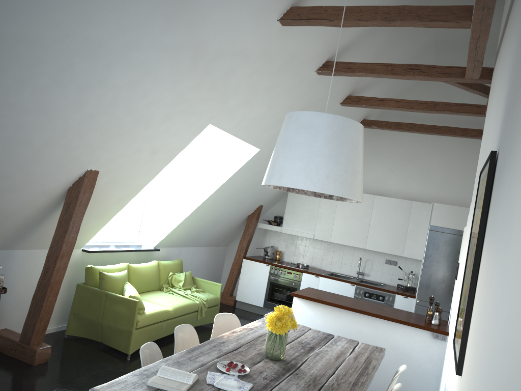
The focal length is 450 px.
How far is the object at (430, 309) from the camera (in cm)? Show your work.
Edges: (434, 297), (429, 322)
True size ≈ 28.7 cm
Size in pixels = √((434 - 429)² + (322 - 297)²) = 25 px
Depth = focal length × true size / size in pixels = 450 × 28.7 / 25 = 516.6 cm
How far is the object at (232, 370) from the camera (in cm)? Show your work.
Edges: (216, 365), (249, 371)
True size ≈ 20.5 cm
Size in pixels = √((249 - 216)² + (371 - 365)²) = 34 px
Depth = focal length × true size / size in pixels = 450 × 20.5 / 34 = 271.3 cm
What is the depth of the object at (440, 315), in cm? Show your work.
Edges: (439, 307), (440, 325)
True size ≈ 18.9 cm
Size in pixels = √((440 - 439)² + (325 - 307)²) = 18 px
Depth = focal length × true size / size in pixels = 450 × 18.9 / 18 = 472.5 cm
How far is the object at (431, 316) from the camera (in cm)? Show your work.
Edges: (435, 307), (431, 322)
True size ≈ 17.8 cm
Size in pixels = √((435 - 431)² + (322 - 307)²) = 16 px
Depth = focal length × true size / size in pixels = 450 × 17.8 / 16 = 500.6 cm
